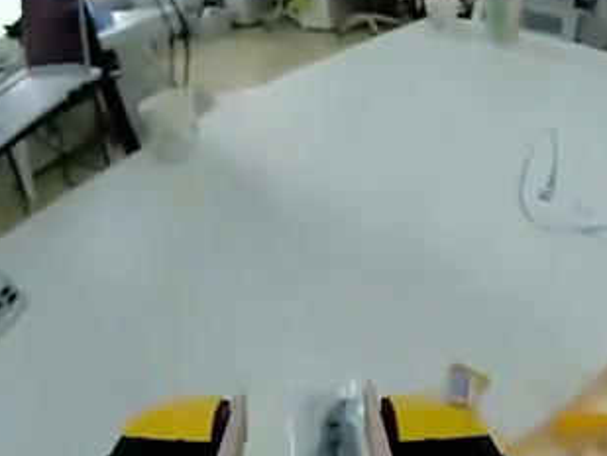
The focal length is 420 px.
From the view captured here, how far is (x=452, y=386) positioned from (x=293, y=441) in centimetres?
10.5

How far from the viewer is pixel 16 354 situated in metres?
0.309

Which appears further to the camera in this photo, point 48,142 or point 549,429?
point 48,142

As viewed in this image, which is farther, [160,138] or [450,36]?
[450,36]

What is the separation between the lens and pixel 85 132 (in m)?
2.630

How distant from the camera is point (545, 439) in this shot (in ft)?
0.598

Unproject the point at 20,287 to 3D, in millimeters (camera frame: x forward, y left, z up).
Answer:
(379, 311, -70)

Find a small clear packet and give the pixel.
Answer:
(327,441)

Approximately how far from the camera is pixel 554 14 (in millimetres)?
1373

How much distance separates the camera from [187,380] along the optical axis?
27.7cm

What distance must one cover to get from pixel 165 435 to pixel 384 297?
246mm

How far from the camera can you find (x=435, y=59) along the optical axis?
0.671 m

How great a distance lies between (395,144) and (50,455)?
46.3 cm

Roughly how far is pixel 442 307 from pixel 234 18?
4.733 metres

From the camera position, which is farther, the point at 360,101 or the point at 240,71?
the point at 240,71

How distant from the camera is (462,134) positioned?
0.465 metres

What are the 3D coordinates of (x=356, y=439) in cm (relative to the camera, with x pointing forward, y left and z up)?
(22.1, -3.1, -12.4)

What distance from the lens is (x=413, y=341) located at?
0.276 metres
